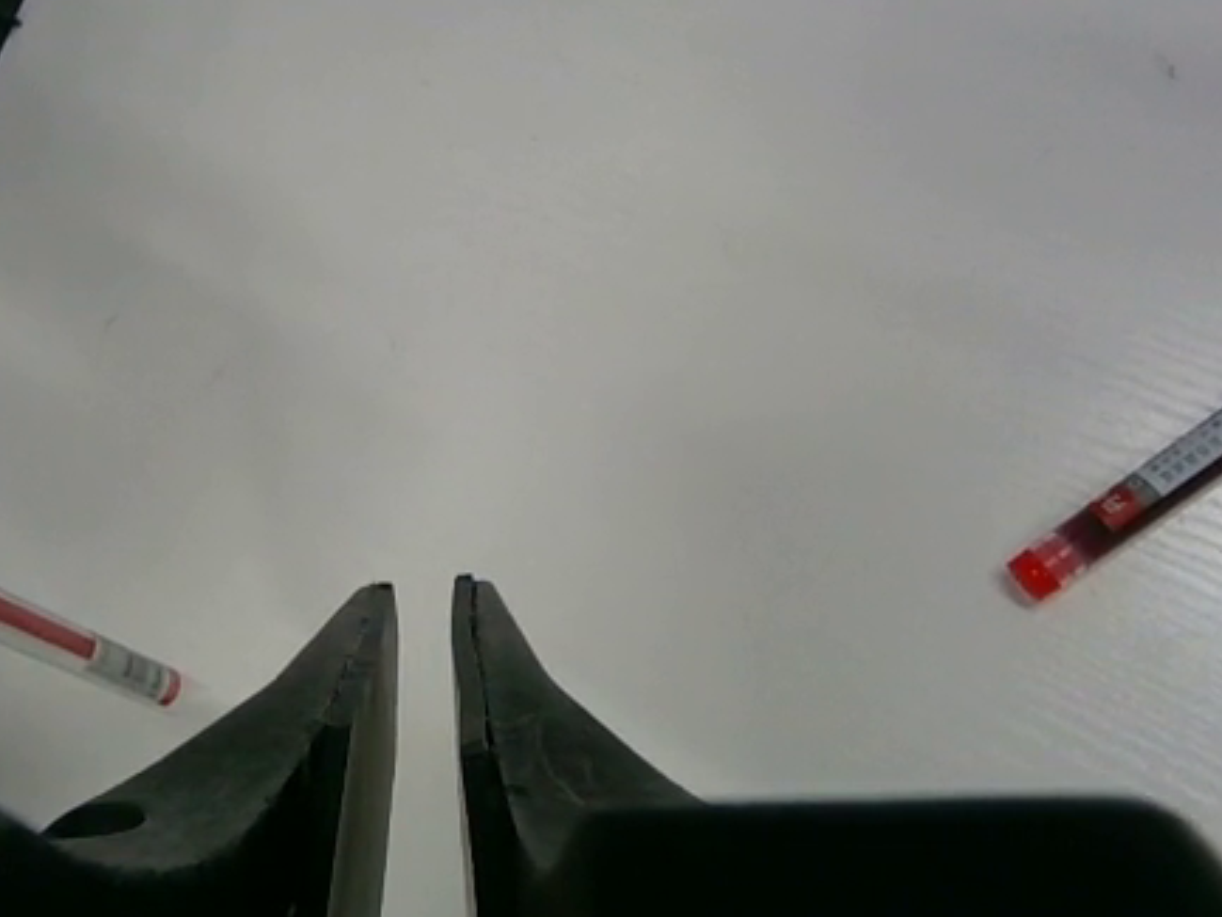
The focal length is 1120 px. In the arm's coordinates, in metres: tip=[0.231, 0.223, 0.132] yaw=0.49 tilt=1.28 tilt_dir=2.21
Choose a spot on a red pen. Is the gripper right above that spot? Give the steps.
Red pen: at (1186, 478)
Spot straight below the gripper: (672, 715)
Error right in the picture ≈ 0.103 m
Error up in the picture ≈ 0.034 m
Picture right, in the arm's axes = (cos(yaw), sin(yaw)) = (cos(0.49), sin(0.49)) = (0.882, 0.471)
Picture up, in the arm's axes = (-sin(yaw), cos(yaw)) = (-0.471, 0.882)
Move = error right * picture right + error up * picture up = 0.103 * (0.882, 0.471) + 0.034 * (-0.471, 0.882) = (0.075, 0.079) m
New position = tip + move = (0.231, 0.223) + (0.075, 0.079) = (0.306, 0.302) m
Length of the move = sqrt(0.075^2 + 0.079^2) = 0.109 m
Lined up (within 0.02 m)? 0.109 >= 0.02, so no
